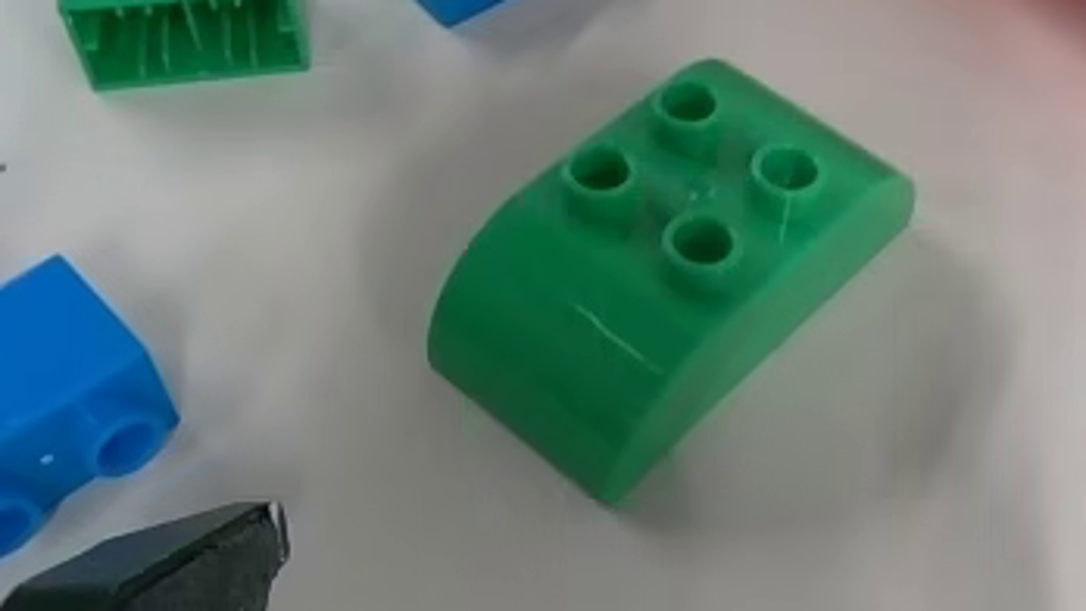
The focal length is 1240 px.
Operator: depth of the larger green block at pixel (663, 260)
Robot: Around 14.8 cm.
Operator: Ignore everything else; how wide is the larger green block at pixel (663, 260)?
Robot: I'd estimate 3.7 cm.
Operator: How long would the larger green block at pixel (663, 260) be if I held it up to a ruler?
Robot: My estimate is 5.8 cm.
